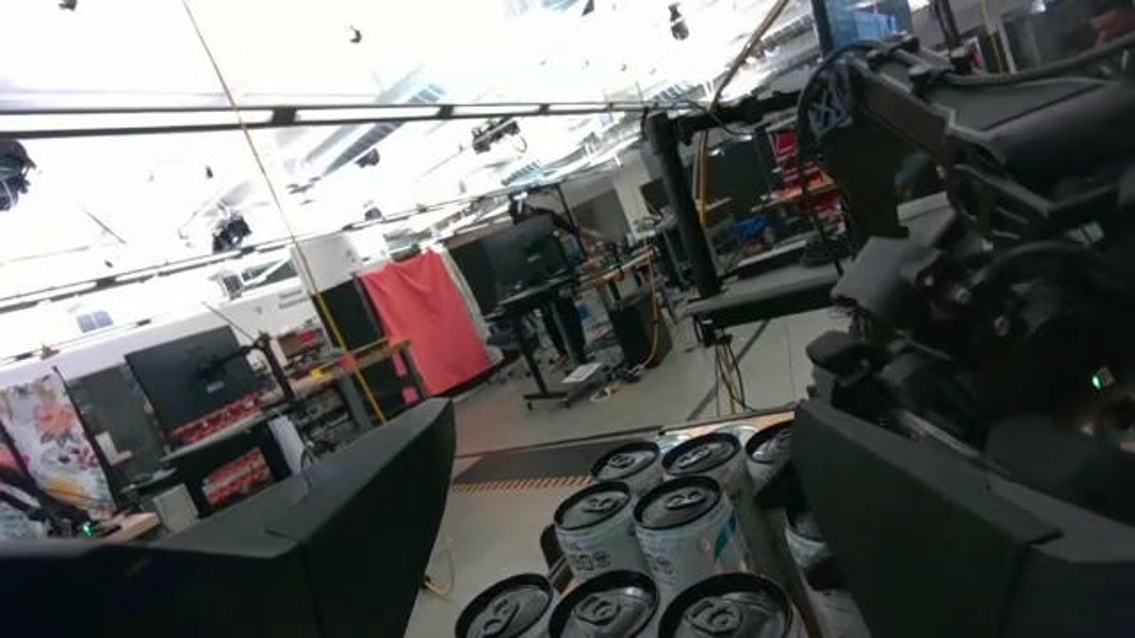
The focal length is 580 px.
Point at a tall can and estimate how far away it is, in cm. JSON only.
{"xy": [692, 541], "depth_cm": 30.2}
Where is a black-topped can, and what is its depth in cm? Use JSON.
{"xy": [609, 610], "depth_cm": 25.8}
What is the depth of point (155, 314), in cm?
425.6
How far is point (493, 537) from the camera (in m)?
2.85
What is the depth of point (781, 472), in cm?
29.7
